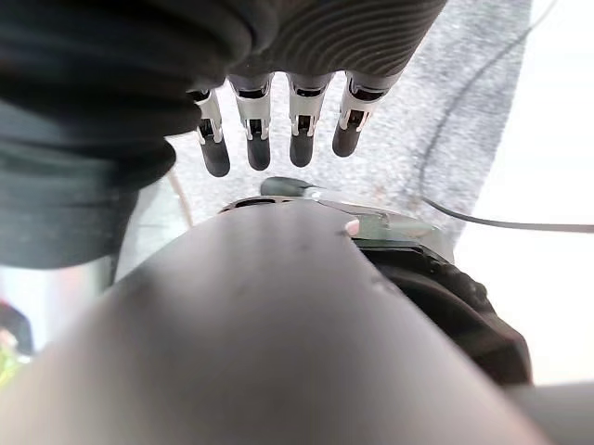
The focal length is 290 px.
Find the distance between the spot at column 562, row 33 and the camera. 541 mm.
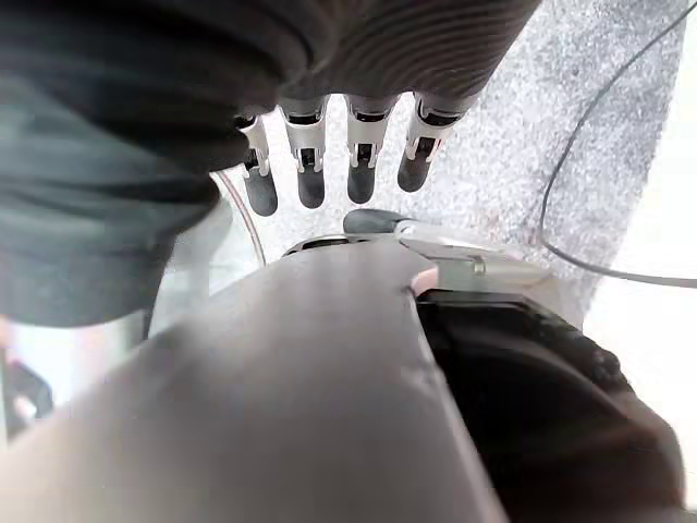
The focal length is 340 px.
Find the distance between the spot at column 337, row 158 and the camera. 660 mm.
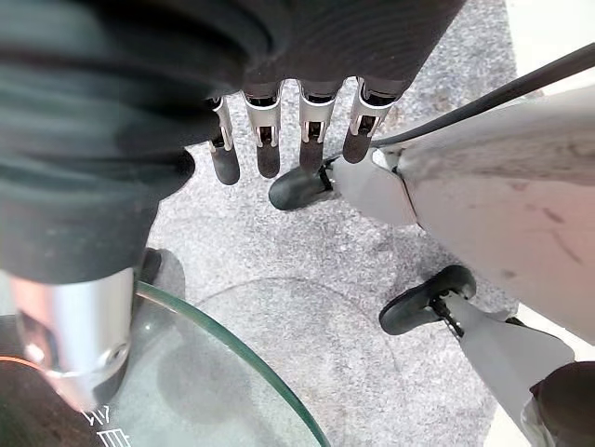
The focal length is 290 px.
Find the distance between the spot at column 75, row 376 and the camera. 64 mm.
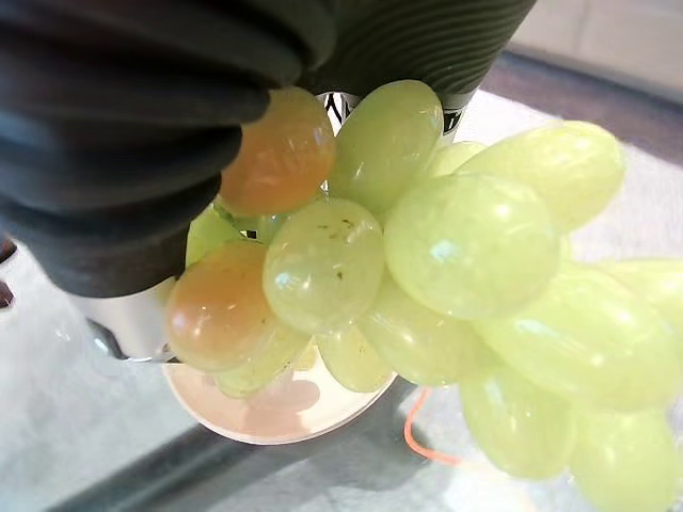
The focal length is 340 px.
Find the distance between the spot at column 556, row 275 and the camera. 70 mm.
